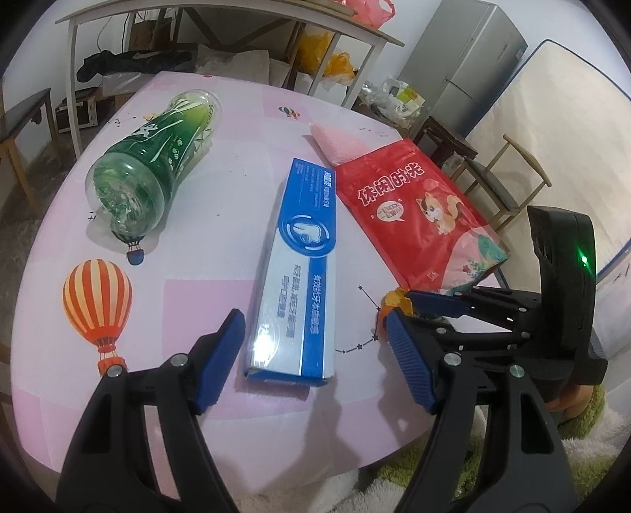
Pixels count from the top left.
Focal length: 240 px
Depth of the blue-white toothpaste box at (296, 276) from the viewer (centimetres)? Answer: Maybe 15.1 centimetres.
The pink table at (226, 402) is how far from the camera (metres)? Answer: The depth is 0.119 metres.
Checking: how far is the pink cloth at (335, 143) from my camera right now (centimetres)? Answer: Somewhere near 31.2 centimetres.
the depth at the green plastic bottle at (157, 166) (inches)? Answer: 5.2 inches from the camera.
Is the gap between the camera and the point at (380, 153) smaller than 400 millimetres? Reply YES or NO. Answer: YES.
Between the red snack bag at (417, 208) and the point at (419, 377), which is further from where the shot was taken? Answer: The red snack bag at (417, 208) is the more distant one.
